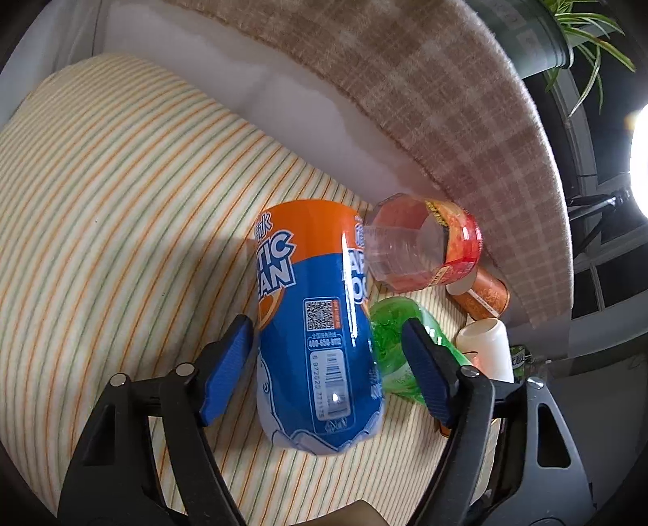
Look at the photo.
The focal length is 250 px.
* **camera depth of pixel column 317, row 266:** 11.1 centimeters
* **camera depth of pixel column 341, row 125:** 19.4 centimeters
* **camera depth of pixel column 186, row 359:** 11.2 centimeters
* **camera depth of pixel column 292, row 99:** 18.0 centimeters
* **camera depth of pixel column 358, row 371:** 10.1 centimeters
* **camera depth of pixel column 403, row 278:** 18.4 centimeters
